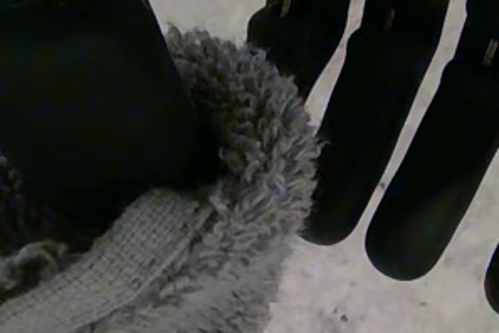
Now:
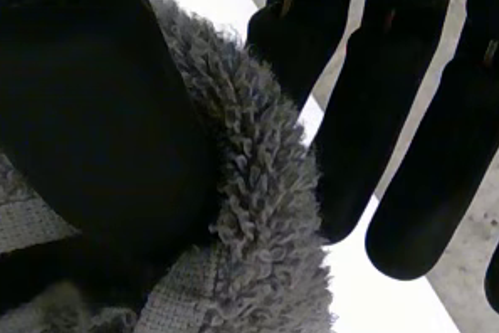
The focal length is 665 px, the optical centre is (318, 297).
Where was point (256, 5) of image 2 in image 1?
hidden
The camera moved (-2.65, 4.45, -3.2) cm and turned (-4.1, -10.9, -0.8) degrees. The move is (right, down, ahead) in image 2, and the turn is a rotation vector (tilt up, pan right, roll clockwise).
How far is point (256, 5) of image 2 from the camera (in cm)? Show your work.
Match in image 1: hidden, so can't triangulate
Depth ≈ 64.2 cm
